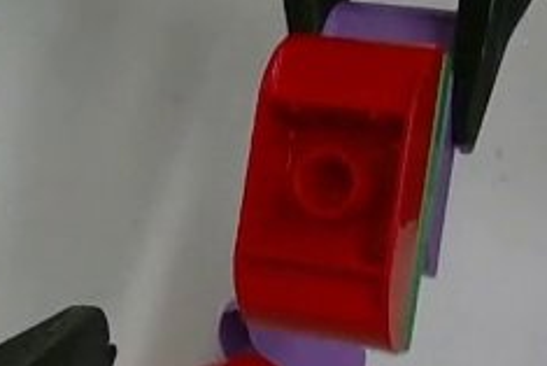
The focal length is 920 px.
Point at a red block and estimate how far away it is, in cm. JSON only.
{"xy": [345, 113], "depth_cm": 17.8}
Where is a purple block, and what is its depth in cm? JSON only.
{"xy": [329, 364], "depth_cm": 41.4}
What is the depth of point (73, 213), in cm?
39.7
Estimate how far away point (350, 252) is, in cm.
17.6
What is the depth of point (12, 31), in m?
0.400
